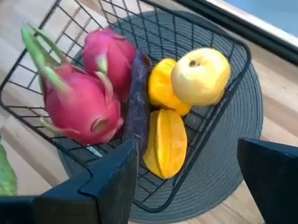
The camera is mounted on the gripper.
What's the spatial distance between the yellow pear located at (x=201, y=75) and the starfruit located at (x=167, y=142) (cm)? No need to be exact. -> 11 cm.
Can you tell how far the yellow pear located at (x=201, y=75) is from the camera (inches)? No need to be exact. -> 10 in.
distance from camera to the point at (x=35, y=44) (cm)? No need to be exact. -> 32 cm.
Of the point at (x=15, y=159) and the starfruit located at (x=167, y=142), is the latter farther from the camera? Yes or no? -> No.
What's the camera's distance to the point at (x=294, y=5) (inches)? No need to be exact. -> 50 in.
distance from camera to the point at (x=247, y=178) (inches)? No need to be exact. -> 4 in.
